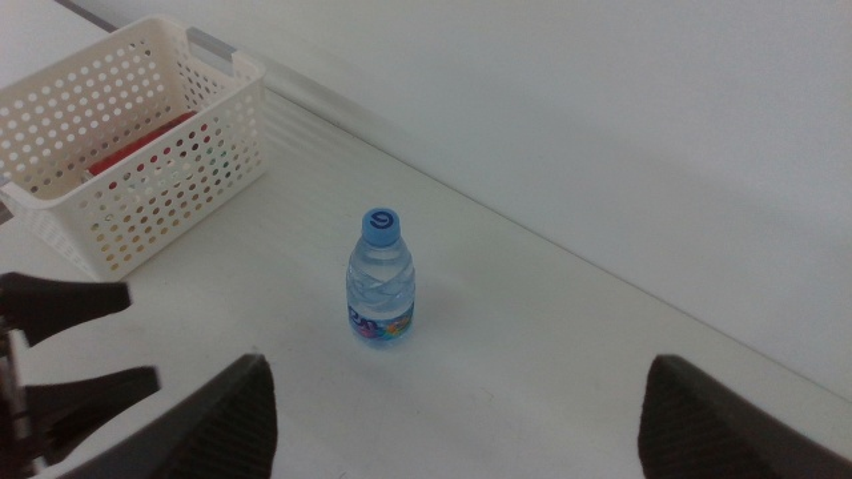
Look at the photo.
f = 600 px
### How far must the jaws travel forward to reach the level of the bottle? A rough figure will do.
That'd be 15 inches.

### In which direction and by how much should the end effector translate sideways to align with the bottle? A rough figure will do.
It's 2 inches left.

